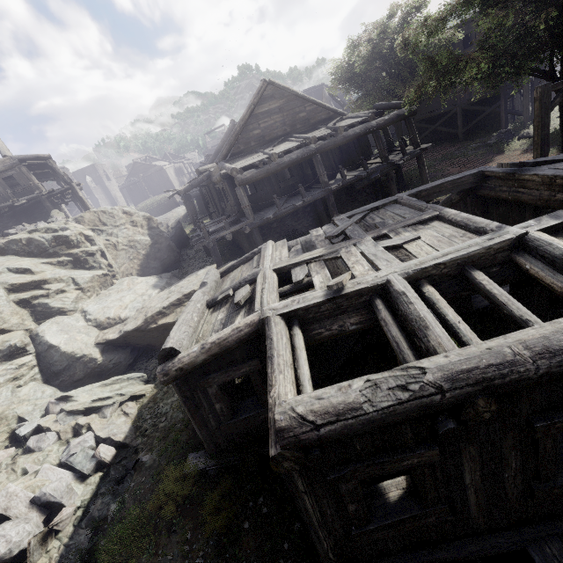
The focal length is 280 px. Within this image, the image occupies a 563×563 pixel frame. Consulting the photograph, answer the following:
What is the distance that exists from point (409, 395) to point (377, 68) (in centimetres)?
2894

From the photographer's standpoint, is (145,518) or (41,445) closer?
(145,518)

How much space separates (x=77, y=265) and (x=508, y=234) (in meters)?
17.1

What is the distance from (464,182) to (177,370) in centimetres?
946

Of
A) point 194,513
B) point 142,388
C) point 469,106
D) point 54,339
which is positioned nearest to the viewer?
point 194,513

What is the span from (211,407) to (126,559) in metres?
3.11

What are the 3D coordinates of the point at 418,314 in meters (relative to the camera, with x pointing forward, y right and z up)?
(3.99, 1.94, -0.47)

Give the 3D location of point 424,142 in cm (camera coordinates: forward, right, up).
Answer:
(3067, 1558, 1510)

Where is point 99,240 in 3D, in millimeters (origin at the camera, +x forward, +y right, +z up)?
(16016, -10335, 2327)

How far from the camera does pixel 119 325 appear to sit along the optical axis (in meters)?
11.3

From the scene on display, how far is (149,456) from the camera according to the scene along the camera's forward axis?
7.30 meters

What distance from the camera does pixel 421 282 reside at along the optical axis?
4746 millimetres

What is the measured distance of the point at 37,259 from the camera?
44.0 ft

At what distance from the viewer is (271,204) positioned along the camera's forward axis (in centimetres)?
1672

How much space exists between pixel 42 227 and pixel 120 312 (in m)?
6.93

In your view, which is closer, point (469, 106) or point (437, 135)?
point (469, 106)

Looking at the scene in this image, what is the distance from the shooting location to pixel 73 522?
20.1 ft

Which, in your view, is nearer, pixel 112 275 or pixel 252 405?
pixel 252 405

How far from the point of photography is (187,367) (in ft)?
17.9

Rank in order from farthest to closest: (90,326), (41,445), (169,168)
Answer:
(169,168) → (90,326) → (41,445)

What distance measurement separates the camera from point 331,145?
595 inches

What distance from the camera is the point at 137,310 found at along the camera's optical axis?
11.7 metres

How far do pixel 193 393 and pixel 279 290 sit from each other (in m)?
2.79
